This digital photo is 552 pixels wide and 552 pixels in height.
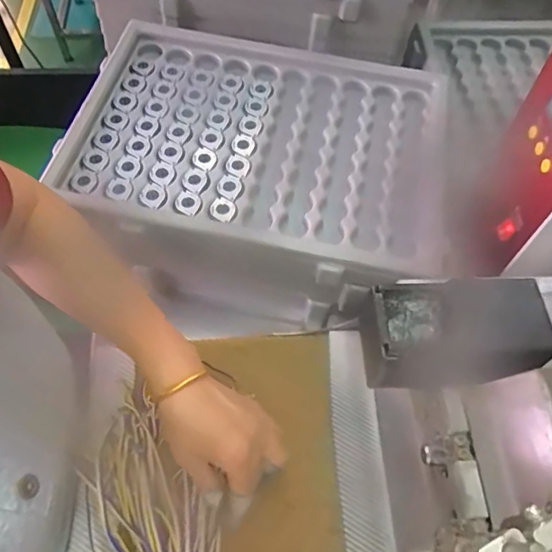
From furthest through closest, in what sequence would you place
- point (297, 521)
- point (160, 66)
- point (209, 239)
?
point (160, 66)
point (209, 239)
point (297, 521)

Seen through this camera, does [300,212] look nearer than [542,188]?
No

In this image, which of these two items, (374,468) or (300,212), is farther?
(300,212)

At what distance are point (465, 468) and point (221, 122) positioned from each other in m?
0.43

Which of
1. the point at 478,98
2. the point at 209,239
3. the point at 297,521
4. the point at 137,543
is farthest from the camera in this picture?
the point at 478,98

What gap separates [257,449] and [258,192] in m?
0.25

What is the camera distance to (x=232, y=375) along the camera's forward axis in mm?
477

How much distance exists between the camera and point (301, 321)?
58.2 cm

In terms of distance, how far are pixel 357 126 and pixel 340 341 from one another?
24.8 centimetres

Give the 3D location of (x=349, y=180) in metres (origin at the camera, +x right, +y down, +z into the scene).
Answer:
(0.077, -0.100, 0.521)

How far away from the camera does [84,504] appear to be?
0.40 m

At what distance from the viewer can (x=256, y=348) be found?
492 mm

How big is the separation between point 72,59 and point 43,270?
6.359ft

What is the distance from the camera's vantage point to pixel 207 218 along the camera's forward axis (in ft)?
1.59

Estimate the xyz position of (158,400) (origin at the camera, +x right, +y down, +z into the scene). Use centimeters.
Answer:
(-9.0, 9.5, 37.9)

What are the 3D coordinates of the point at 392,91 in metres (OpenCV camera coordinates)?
(0.140, -0.221, 0.596)

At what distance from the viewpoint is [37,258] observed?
0.40m

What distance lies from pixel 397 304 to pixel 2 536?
272mm

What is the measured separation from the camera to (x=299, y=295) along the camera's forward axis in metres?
0.52

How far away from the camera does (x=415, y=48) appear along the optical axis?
0.71 meters

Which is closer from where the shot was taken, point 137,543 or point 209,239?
point 137,543

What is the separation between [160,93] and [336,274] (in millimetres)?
297

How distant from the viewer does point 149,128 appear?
54.3cm
